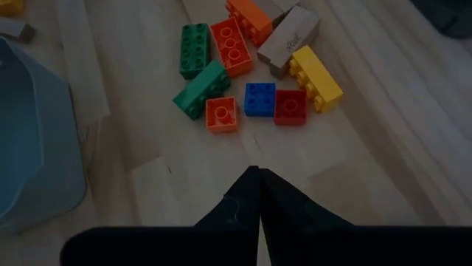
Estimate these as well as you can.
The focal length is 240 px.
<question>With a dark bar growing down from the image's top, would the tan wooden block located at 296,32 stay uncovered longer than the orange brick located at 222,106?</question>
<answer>No</answer>
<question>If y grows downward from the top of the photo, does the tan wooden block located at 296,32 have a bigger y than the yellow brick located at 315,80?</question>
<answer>No</answer>
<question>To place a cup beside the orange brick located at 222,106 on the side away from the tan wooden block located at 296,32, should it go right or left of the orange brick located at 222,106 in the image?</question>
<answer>Left</answer>
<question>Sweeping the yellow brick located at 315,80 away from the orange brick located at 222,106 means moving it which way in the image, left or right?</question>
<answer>Right</answer>
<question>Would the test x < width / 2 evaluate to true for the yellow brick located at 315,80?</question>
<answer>No</answer>
